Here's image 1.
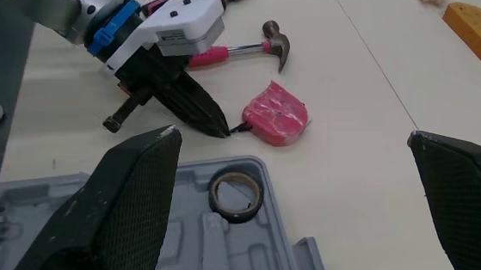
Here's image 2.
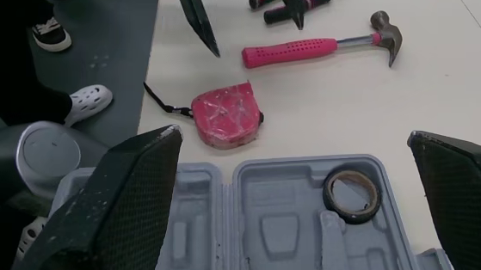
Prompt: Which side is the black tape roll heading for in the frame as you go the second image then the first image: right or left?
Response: left

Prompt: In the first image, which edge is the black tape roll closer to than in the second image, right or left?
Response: left

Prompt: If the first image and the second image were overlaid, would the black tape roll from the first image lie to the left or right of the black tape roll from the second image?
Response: left

